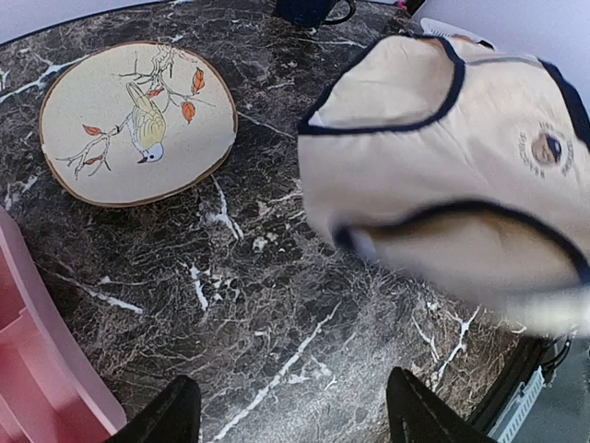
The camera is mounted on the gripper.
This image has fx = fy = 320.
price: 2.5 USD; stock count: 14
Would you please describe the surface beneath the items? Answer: It is a dark, marble-look surface with pale veins.
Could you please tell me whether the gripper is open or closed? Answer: The gripper is open, with its two dark fingertips set well apart.
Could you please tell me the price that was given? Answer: The price given is 2.5 USD.
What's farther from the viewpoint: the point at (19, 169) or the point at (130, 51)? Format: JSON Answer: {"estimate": "point at (130, 51)"}
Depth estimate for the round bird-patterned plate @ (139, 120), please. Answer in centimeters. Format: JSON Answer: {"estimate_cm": 27.7}
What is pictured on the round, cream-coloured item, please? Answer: A bird on a branch with orange leaves
